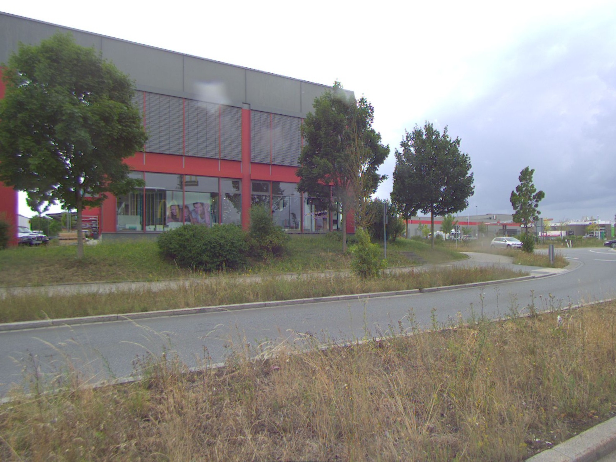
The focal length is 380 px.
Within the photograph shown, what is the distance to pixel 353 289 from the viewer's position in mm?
11048

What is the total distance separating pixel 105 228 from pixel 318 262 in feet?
40.0

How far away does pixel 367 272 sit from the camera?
1262 centimetres

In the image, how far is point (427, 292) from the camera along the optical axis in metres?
11.1

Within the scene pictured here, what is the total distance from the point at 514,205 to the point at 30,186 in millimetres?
28560

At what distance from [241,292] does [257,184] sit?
22.6 m

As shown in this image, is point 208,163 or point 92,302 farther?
point 208,163

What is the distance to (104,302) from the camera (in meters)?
8.31

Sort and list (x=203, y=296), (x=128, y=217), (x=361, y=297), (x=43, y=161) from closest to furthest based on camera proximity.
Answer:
(x=203, y=296) → (x=361, y=297) → (x=43, y=161) → (x=128, y=217)

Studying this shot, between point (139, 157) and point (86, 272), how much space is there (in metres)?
10.5

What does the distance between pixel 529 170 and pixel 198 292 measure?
84.1 feet

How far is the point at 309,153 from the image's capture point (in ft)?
70.0

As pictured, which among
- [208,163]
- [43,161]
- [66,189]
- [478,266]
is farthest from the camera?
[208,163]

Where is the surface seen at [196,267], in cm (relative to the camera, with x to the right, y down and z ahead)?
(-452, 144, 1542)

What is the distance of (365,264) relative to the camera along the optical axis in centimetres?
1256

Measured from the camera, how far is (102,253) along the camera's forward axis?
1537 centimetres

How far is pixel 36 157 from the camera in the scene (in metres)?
12.1

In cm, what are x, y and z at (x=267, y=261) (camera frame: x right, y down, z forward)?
(-183, 134, 1705)

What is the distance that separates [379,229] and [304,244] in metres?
8.26

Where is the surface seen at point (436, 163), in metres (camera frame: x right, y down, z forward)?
(7.86, -3.96, 23.13)

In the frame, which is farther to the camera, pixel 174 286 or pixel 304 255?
pixel 304 255

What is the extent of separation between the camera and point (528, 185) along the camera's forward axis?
26.9 metres

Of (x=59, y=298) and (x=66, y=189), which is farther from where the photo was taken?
(x=66, y=189)
